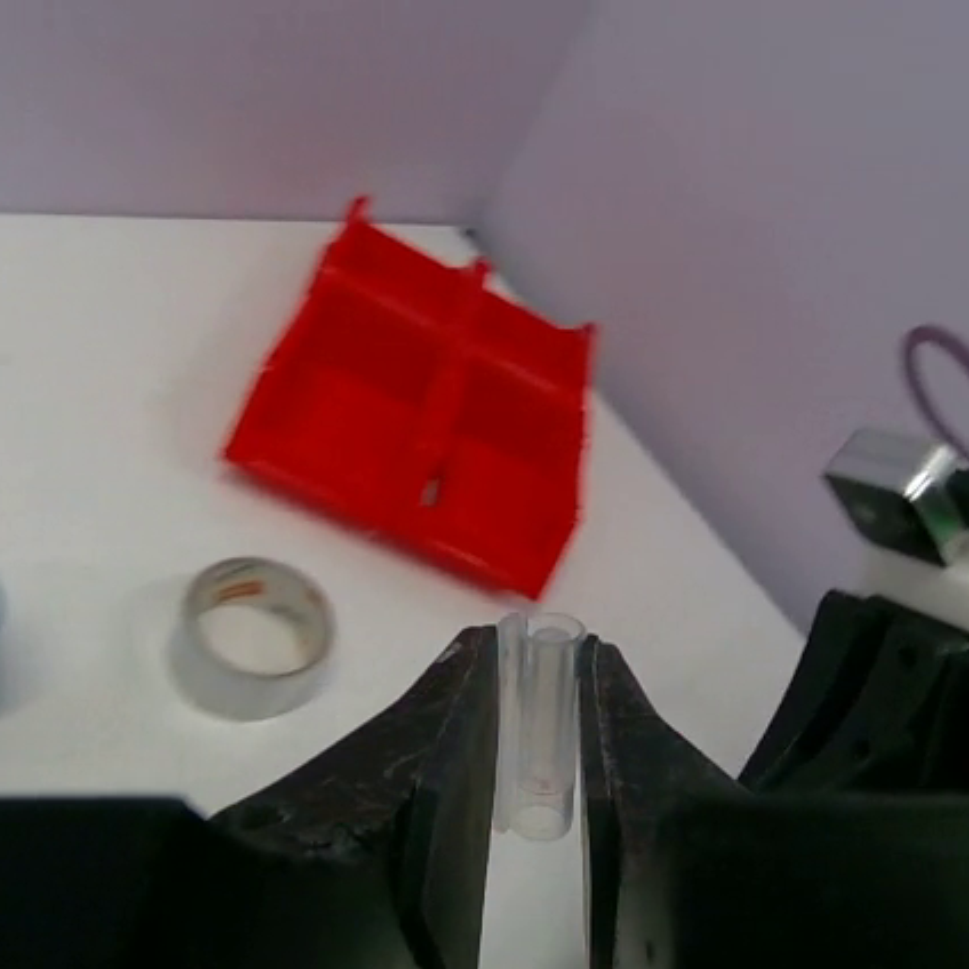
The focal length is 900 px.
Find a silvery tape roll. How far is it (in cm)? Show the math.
Position in the image: (231, 691)
Opposite edges: (230, 718), (273, 560)
Span in pixels = sqrt((273 - 230)**2 + (718 - 560)**2) = 164 px
Real span ~ 9.6 cm
Distance = focal length * real span / span in pixels = 900 * 9.6 / 164 = 52.7 cm
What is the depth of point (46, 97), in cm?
60.9
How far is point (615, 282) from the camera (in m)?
0.921
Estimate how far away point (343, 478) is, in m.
0.602
